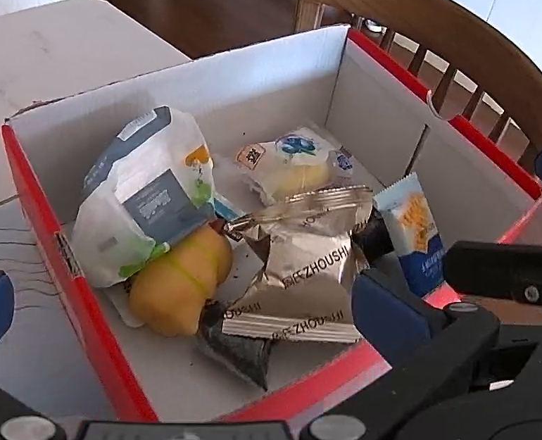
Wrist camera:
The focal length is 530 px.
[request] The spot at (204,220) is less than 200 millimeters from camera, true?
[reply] Nope.
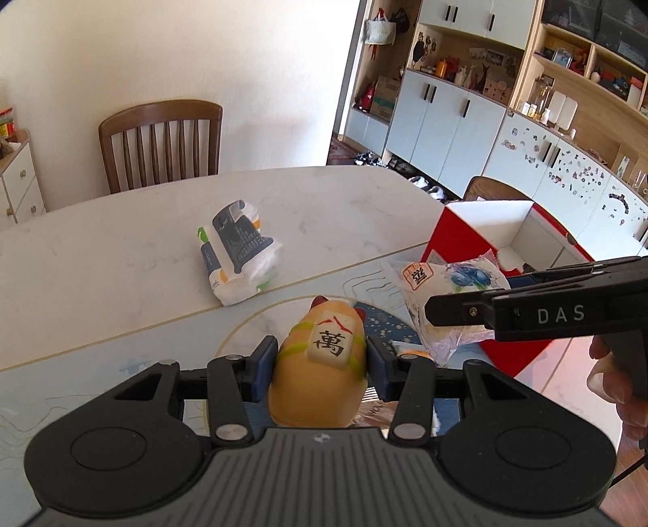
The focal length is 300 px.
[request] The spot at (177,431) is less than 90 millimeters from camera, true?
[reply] Yep.
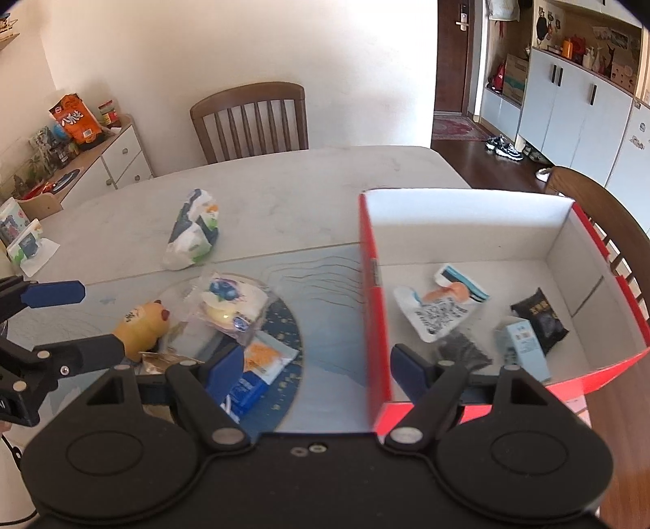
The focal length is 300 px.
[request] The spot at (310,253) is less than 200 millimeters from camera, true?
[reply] Nope.
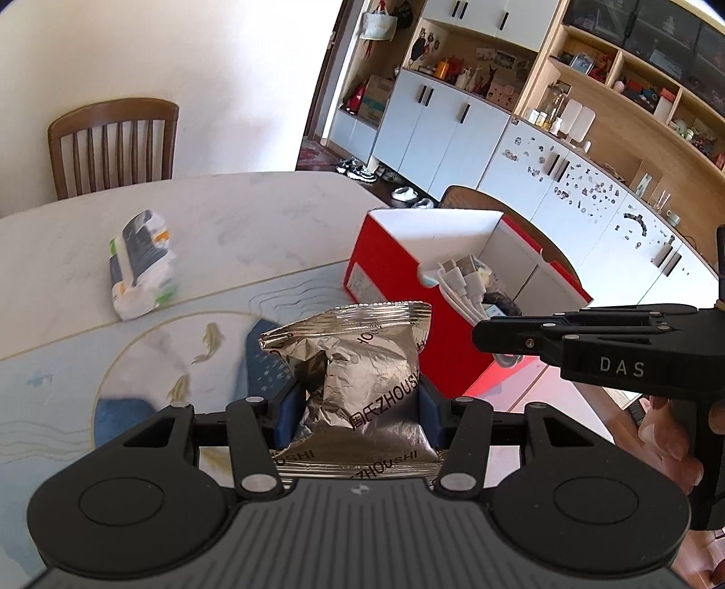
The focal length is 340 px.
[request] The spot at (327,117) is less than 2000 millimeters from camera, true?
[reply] Nope.
